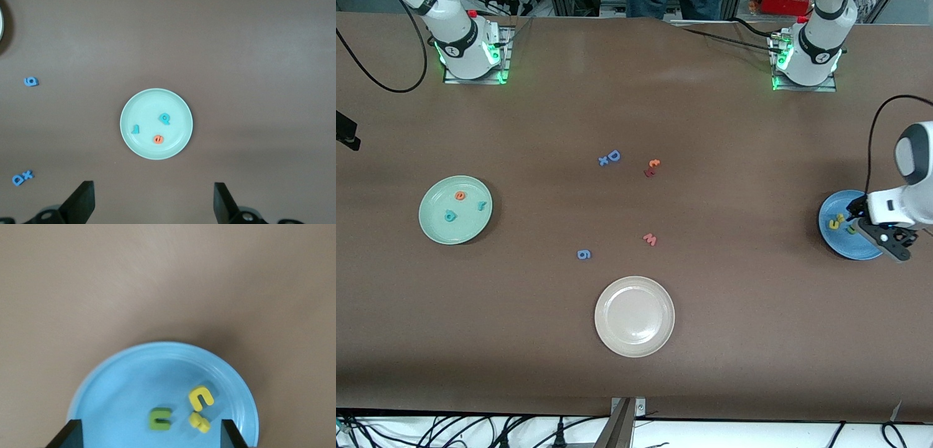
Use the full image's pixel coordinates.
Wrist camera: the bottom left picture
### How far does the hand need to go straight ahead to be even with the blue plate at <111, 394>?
9.2cm.

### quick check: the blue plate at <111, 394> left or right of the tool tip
Left.

